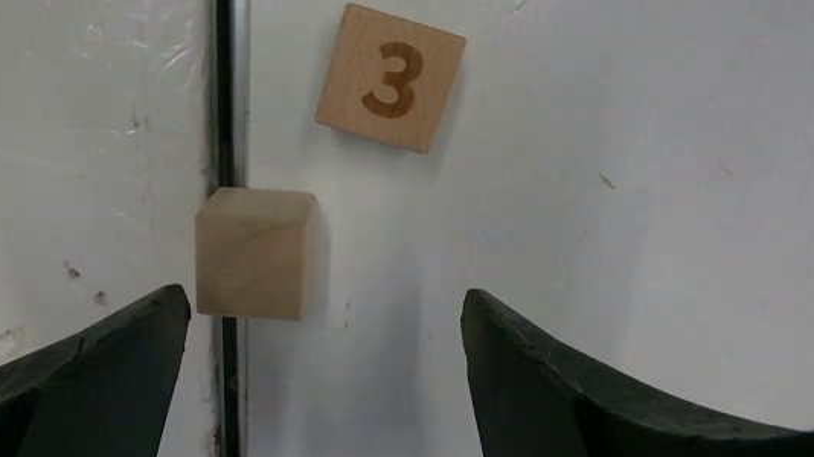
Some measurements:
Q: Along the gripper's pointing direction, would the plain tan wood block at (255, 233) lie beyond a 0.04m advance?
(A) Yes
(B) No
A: B
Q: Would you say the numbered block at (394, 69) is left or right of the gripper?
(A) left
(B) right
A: B
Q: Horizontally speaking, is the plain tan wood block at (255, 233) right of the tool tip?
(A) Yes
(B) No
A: B
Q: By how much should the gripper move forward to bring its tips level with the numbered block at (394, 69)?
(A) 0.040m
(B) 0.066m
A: A
